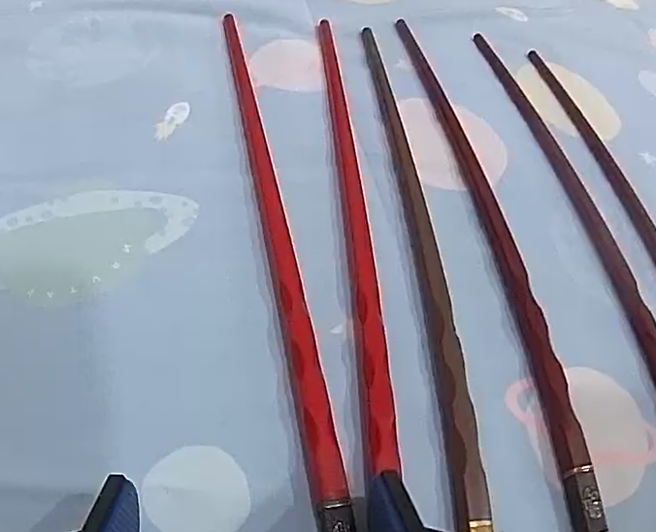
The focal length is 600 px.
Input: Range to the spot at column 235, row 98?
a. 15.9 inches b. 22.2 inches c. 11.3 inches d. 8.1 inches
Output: d
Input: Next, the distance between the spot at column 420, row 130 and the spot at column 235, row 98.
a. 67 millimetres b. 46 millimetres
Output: a
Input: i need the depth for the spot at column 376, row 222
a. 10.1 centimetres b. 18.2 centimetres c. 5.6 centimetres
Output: b
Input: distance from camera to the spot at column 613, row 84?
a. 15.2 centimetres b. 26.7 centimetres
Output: b
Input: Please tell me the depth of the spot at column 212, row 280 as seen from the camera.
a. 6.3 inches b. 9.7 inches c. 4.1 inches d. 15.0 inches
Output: a
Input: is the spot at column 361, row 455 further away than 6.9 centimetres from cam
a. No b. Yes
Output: b
